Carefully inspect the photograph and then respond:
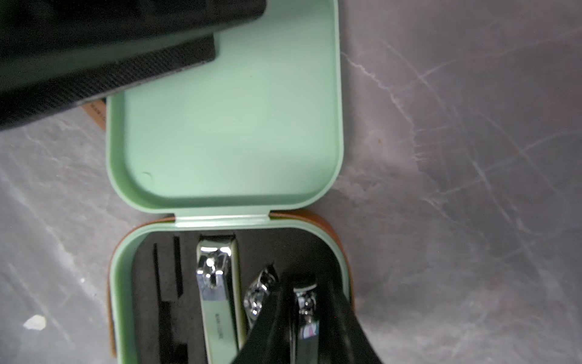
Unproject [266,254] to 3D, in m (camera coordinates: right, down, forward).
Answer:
(-0.014, 0.035, 0.100)

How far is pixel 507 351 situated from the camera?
0.351ft

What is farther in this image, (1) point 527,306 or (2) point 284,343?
(1) point 527,306

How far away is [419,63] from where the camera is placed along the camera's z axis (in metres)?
0.100

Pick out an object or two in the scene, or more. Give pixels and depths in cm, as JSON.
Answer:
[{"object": "mint-handled clipper", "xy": [217, 299], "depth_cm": 9.8}, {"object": "small metal clipper", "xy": [305, 302], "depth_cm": 8.9}]

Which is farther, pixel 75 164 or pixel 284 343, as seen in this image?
pixel 75 164

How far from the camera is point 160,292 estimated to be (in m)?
0.104

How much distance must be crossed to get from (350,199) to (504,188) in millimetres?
77

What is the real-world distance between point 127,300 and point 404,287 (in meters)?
0.144

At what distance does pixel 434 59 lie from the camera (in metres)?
0.100

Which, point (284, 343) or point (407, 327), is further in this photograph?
point (407, 327)

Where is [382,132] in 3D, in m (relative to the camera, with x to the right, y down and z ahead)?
(0.044, -0.022, 0.102)

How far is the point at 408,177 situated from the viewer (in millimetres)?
104

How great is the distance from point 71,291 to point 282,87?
15.6 centimetres

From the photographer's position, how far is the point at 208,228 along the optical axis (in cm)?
9.1

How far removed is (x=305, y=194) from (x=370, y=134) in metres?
0.043

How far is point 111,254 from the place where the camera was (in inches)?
4.38

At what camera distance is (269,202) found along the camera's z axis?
9.6cm
